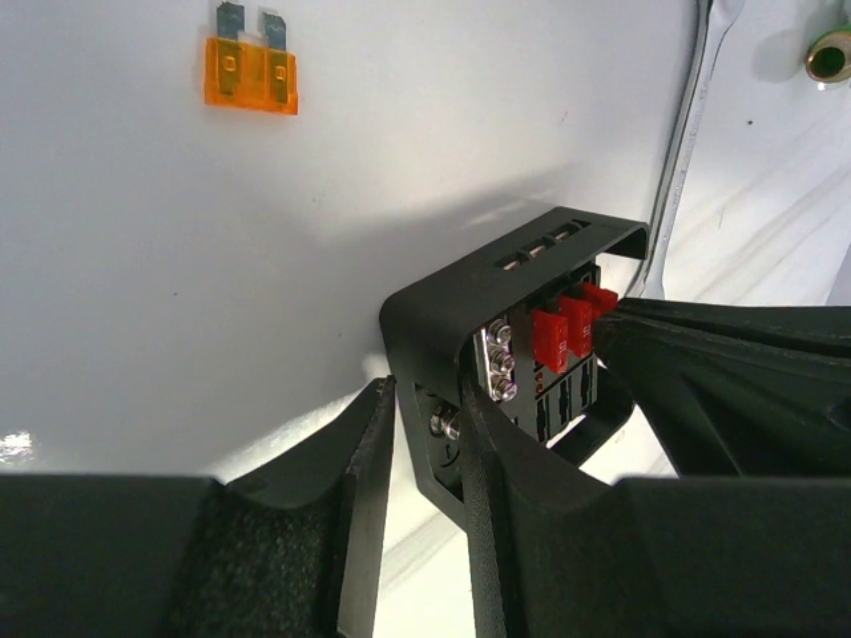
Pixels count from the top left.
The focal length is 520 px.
Q: With respect to the gripper, is the red fuse @ (548, 326) located on the left or on the right?
A: right
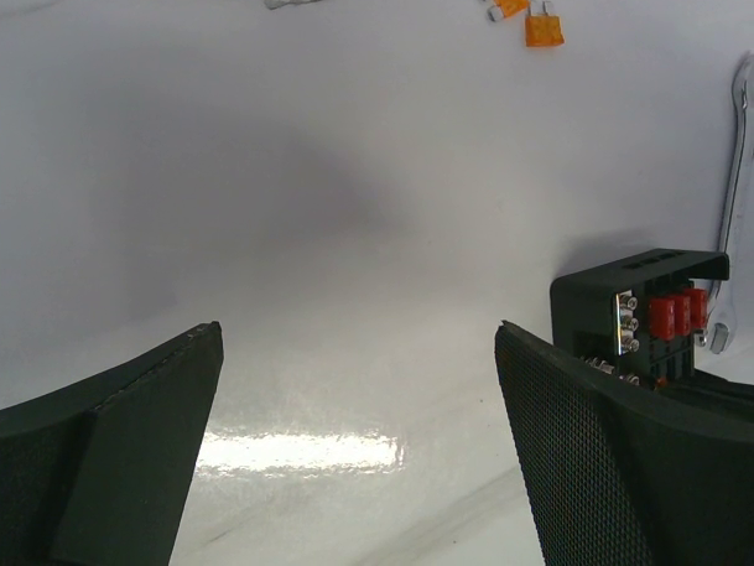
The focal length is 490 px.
Q: With respect to the gripper, is the steel wrench located on the left or on the right?
A: right
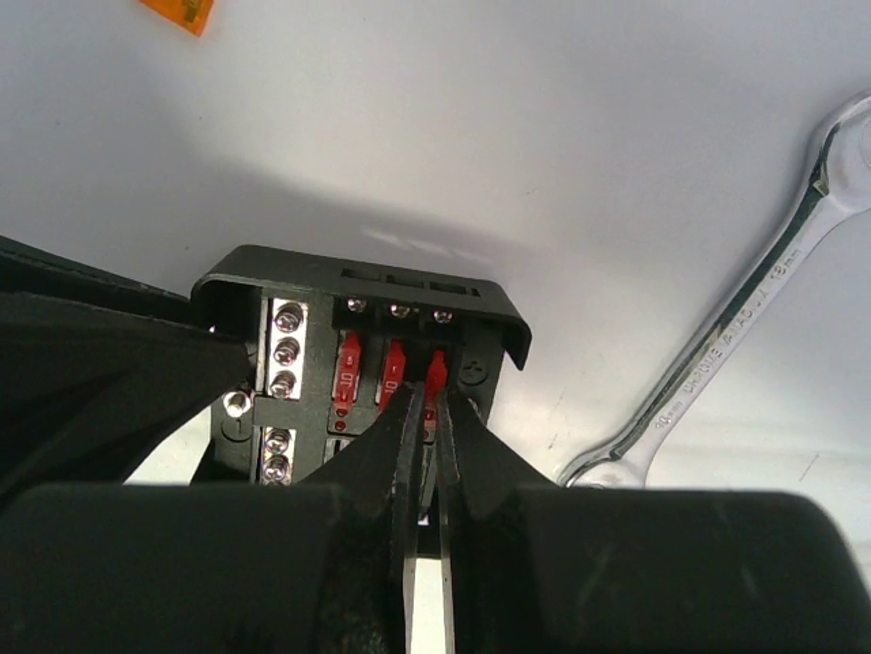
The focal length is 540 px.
Q: With respect to the gripper, is the steel wrench located on the left or on the right?
A: right
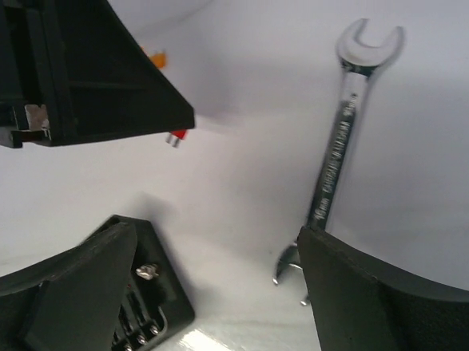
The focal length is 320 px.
Q: With respect to the gripper, is the wrench located on the left or on the right?
A: right
